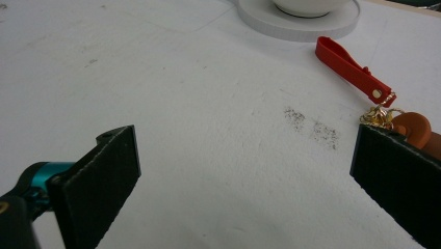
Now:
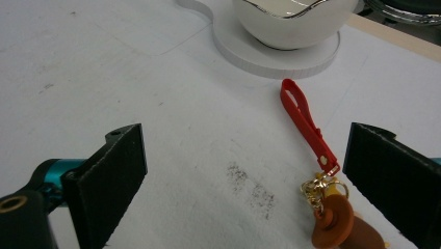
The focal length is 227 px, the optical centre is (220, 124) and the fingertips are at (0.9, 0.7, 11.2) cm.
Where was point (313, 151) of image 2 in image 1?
[362, 91]
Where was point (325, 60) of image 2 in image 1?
[351, 22]
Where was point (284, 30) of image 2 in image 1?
out of view
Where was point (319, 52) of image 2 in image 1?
[344, 16]
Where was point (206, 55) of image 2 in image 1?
[237, 29]
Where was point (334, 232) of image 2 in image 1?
[411, 141]
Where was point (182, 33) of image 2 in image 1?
[210, 14]
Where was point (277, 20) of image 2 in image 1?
out of view
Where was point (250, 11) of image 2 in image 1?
out of view
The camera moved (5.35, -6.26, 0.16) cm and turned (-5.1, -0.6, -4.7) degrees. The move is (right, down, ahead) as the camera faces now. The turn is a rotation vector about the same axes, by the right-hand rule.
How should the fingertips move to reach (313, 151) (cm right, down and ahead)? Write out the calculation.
Match in image 1: (362, 91)
Lens distortion: small
Without the rotation = (362, 91) rotated by (5.1, 0.6, 4.7) degrees = (371, 82)
Disparity in y = 82 − 151 = -69 px
Pixels from centre = 82 − 124 = -42 px
Depth = (focal length × move down − pixels from centre × move ahead) ÷ disparity = (227 × (-6.26) − (-42) × 0.16) ÷ (-69) = (-1421.02 − (-6.72)) ÷ (-69) = -1414.3 ÷ (-69) = 20.5 cm
Right of the camera ≈ 8.5 cm
Down from the camera ≈ 2.5 cm
From the fingertips = (right, down, depth) − fingertips = (8.5, 2.5, 20.5) − (0.9, 0.7, 11.2) = (7.6, 1.8, 9.3) cm
If I closed now, would that point be between the fingertips? no
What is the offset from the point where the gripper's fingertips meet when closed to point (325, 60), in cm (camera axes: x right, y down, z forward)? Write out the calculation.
Match in image 1: (351, 22)
Lens distortion: small
Without the rotation = (351, 22) rotated by (5.1, 0.6, 4.7) degrees = (369, 8)
Disparity in y = 8 − 60 = -52 px
Pixels from centre = 8 − 124 = -116 px
Depth = (focal length × move down − pixels from centre × move ahead) ÷ disparity = (227 × (-6.26) − (-116) × 0.16) ÷ (-52) = (-1421.02 − (-18.56)) ÷ (-52) = -1402.46 ÷ (-52) = 27.0 cm
Right of the camera = (x − centre x) × depth ÷ focal length = (325 − 220) × 27.0 ÷ 227 = 12.5 cm
Down from the camera = (y − centre y) × depth ÷ focal length = (60 − 124) × 27.0 ÷ 227 = -7.6 cm
From the fingertips = (right, down, depth) − fingertips = (12.5, -7.6, 27.0) − (0.9, 0.7, 11.2) = (11.6, -8.3, 15.8) cm
If I closed now, would that point be between the fingertips? no
